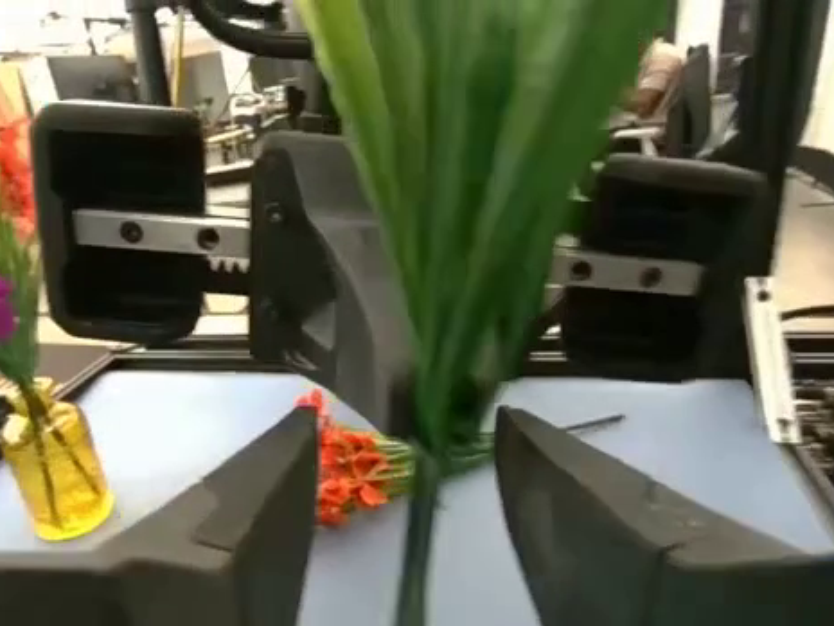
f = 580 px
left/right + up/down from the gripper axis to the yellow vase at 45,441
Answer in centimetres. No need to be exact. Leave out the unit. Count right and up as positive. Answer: [-25, -18]
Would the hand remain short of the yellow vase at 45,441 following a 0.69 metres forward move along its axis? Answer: nope
